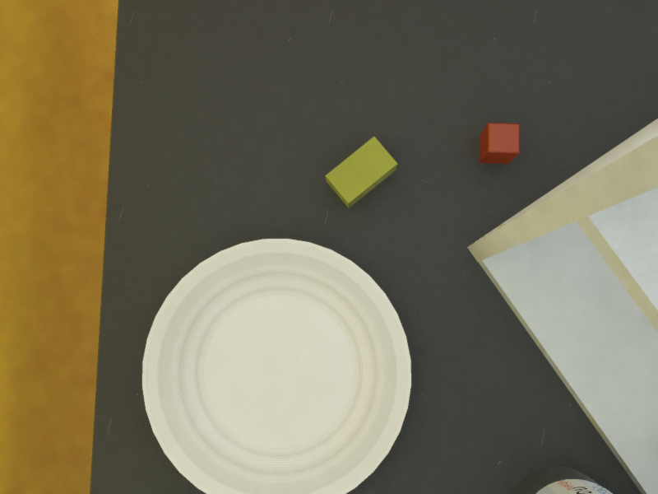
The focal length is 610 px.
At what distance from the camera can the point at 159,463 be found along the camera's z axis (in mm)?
524

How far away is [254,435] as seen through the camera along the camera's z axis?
519 mm

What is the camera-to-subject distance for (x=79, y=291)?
2.540ft

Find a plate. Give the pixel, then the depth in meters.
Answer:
(276, 371), 0.524 meters

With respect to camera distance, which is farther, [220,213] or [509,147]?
[220,213]

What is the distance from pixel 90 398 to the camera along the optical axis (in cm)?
81.0

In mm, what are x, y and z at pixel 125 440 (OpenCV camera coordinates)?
(-177, 168, 527)

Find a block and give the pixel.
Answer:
(499, 142)

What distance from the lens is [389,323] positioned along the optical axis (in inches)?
19.99

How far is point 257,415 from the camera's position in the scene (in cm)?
52.1

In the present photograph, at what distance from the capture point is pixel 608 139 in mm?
537

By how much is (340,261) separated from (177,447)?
0.206 metres

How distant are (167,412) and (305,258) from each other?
0.174 meters

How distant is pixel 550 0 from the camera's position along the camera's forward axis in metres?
0.553

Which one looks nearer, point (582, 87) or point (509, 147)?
point (509, 147)

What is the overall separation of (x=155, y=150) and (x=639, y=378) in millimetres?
462

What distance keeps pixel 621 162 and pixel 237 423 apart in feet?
1.294

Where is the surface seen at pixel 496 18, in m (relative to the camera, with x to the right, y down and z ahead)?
(0.153, -0.209, 0.554)
